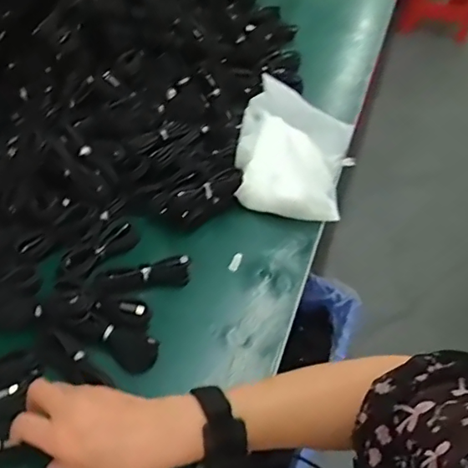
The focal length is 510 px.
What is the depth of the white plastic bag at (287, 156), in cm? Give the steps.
Opposite edges: (279, 80), (258, 212)
True size ≈ 19.6 cm
Size in pixels = √((279 − 258)² + (212 − 80)²) = 134 px
Distance = focal length × true size / size in pixels = 510 × 19.6 / 134 = 74.6 cm
